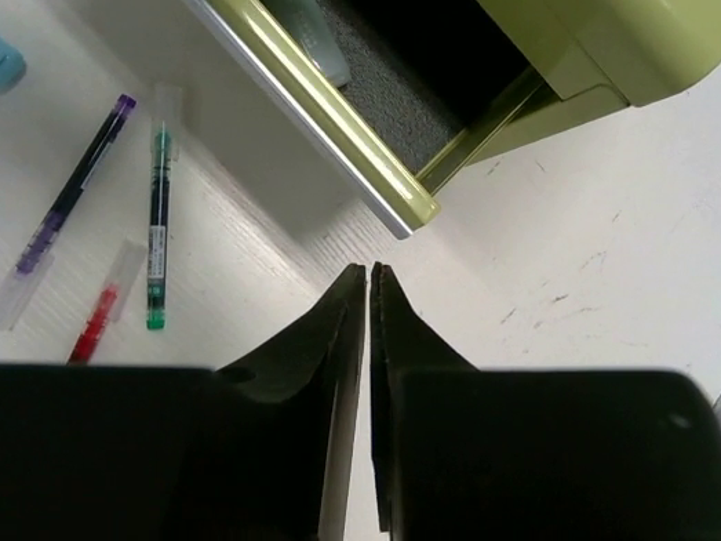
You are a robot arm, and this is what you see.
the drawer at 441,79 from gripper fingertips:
0.166 meters
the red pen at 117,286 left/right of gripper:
Left
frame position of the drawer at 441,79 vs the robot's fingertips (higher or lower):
Higher
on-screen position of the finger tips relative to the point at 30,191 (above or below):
Below
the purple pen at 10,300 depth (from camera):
0.288 meters
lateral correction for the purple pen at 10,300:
Left
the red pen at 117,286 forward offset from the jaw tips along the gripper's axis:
0.080 meters
